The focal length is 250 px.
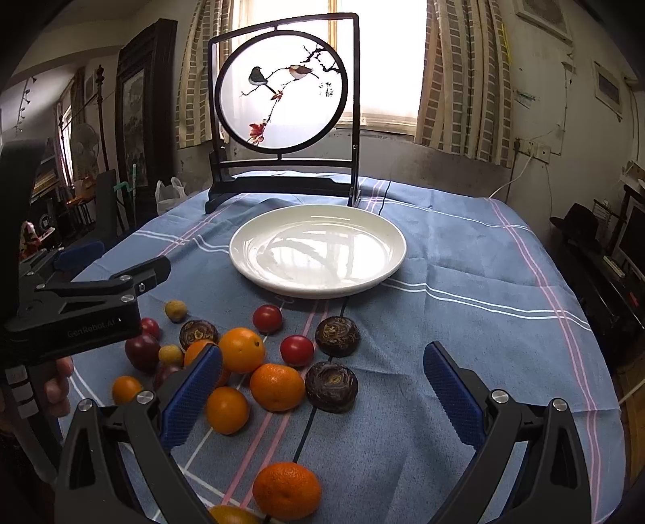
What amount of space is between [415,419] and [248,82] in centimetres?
63.4

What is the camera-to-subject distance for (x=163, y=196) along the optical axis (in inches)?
44.41

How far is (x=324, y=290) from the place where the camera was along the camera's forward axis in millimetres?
256

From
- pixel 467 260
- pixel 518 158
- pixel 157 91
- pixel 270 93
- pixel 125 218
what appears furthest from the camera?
pixel 125 218

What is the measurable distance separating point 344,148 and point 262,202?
75.5 cm

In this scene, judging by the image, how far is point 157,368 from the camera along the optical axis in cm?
20.2

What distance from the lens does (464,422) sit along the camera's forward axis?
0.066 meters

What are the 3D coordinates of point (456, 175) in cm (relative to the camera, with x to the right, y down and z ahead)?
(62.5, -46.8, 98.3)

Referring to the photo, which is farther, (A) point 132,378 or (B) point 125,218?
(B) point 125,218

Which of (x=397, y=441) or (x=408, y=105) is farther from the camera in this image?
(x=408, y=105)

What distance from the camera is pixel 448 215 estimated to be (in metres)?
0.513

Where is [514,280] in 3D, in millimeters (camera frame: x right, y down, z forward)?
(309, 9, 315)

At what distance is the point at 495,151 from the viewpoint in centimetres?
72.9

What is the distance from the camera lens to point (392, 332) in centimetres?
25.0

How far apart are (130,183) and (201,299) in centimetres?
176.6

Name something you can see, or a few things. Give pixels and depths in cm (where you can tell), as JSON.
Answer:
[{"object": "white plate", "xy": [318, 282]}, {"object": "round screen", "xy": [281, 91], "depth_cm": 41.4}, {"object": "blue cloth", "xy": [463, 282], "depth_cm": 32.1}]

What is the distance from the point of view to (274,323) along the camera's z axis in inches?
9.70

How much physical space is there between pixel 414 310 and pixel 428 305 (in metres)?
0.022
